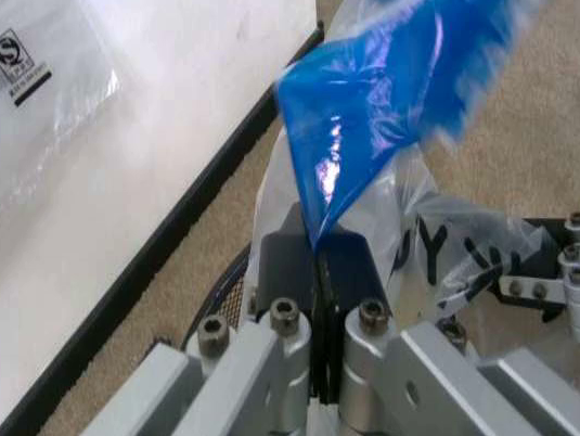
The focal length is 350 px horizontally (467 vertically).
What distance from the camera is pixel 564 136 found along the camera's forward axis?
545 mm

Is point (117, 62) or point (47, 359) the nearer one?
point (117, 62)

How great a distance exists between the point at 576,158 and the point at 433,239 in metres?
0.49

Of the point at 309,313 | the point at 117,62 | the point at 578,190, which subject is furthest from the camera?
the point at 578,190

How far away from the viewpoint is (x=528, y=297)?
17.4cm

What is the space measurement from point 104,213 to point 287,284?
0.40 metres

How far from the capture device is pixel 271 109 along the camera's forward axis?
2.039ft

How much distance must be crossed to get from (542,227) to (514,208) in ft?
1.25

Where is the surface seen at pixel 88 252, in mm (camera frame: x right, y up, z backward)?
(-251, -32, -428)

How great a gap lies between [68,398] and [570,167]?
0.75 m

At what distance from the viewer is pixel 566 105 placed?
568 mm

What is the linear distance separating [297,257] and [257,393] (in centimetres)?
4.4

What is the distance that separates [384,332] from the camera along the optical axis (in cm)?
8.9

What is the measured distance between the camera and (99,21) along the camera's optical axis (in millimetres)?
342

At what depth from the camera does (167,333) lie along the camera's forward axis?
19.37 inches

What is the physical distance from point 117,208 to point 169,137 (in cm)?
9.7

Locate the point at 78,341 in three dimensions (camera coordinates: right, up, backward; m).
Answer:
(-0.281, -0.123, -0.454)

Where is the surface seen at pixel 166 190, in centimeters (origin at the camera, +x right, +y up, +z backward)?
(-17.7, 3.0, -49.8)

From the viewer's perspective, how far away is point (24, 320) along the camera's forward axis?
390mm

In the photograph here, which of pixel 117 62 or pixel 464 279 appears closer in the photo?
pixel 464 279

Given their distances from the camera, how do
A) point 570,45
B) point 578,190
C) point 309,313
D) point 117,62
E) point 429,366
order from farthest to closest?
point 570,45 > point 578,190 > point 117,62 > point 309,313 > point 429,366

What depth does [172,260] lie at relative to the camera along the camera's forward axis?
0.54 m

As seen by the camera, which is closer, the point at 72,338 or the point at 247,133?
the point at 72,338
